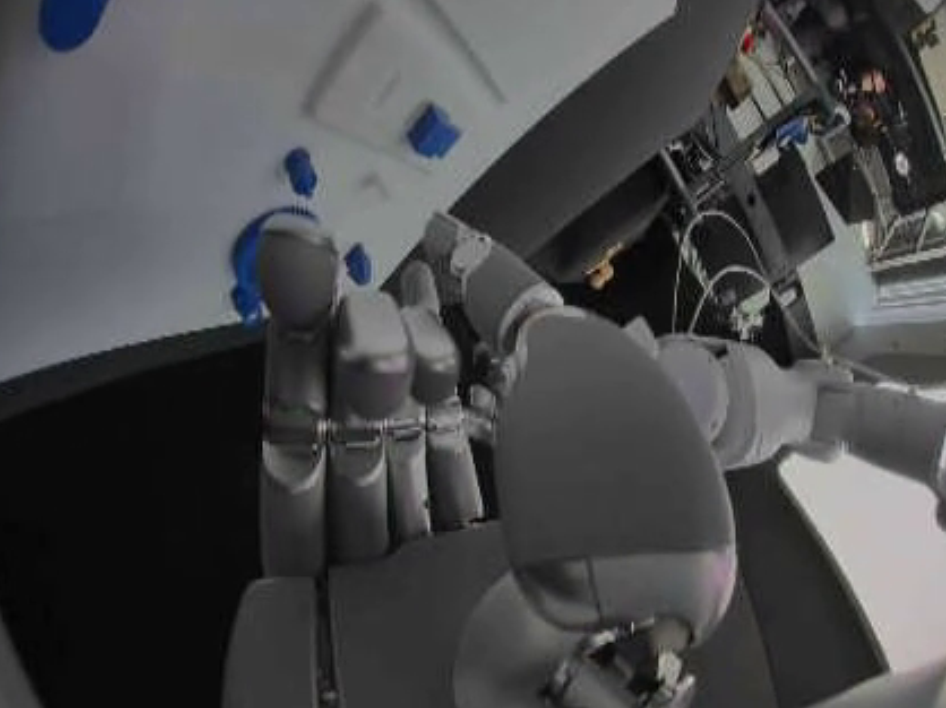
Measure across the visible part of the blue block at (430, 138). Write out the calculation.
Physical span ≈ 2.2 cm
Edge pixels: (421, 152), (447, 115)
Apparent span = √((447 - 421)² + (152 - 115)²) = 45 px
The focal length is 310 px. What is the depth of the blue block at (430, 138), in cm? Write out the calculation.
Distance = focal length × physical span / apparent span = 310 × 2.2 / 45 = 15.2 cm
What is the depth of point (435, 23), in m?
0.11
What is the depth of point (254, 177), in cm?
11.8
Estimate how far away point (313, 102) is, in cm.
10.8
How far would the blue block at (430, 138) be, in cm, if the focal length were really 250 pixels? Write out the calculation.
Distance = focal length × physical span / apparent span = 250 × 2.2 / 45 = 12.2 cm
